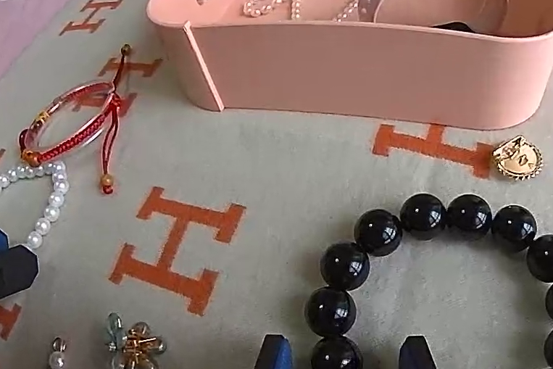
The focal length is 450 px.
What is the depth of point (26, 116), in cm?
21.9
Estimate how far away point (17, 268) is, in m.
0.148
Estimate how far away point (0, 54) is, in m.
0.524
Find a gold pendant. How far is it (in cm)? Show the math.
Position in the image: (517, 160)
Endpoints: (501, 143), (534, 176)
Span in the image = √((534 − 501)² + (176 − 143)²) = 47 px
True span ≈ 1.8 cm
Distance = focal length × true span / span in the image = 450 × 1.8 / 47 = 17.2 cm
